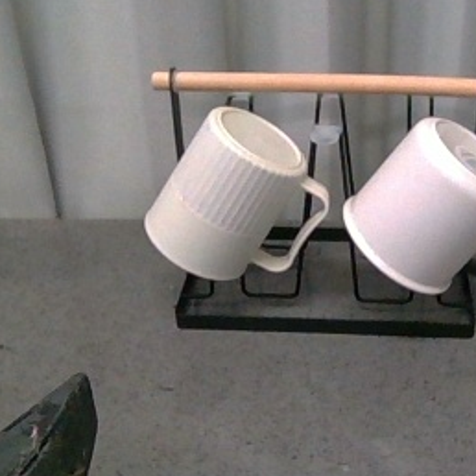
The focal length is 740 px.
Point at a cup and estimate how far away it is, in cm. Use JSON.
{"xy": [240, 172], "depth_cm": 47.1}
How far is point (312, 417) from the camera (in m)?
0.480
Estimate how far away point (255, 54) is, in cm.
64.3
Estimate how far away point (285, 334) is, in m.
0.554
